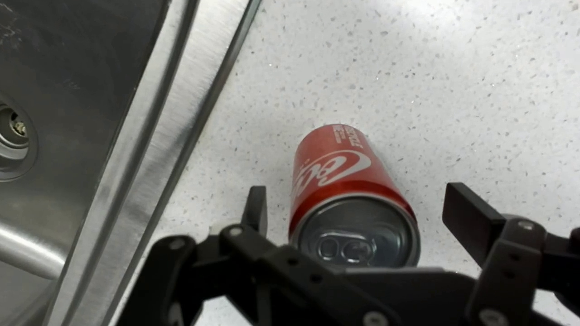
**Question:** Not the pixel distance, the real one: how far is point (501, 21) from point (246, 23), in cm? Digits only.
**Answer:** 15.9

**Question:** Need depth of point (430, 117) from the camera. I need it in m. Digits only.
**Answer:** 0.229

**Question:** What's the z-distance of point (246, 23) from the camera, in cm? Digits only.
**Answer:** 20.6

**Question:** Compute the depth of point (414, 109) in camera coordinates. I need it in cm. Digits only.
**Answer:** 22.7

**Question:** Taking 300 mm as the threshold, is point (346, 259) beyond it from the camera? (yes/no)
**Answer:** no

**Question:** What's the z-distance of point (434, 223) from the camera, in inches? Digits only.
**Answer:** 10.2

